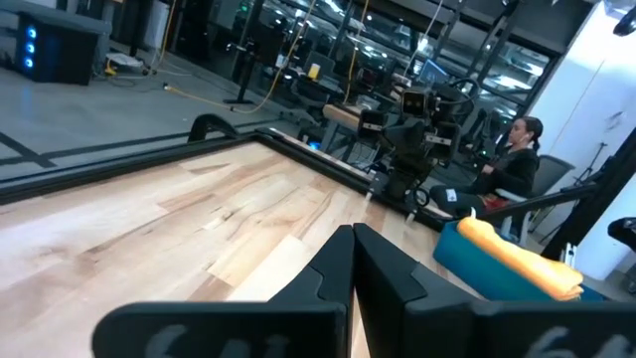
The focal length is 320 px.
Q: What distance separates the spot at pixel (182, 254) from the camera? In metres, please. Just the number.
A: 0.344
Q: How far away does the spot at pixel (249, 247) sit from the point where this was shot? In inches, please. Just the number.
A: 16.0
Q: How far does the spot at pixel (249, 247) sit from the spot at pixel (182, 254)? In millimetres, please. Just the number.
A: 86
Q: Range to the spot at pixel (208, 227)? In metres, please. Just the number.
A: 0.408
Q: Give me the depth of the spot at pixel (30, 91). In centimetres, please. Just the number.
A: 260.2
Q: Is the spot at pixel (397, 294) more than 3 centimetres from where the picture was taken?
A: yes
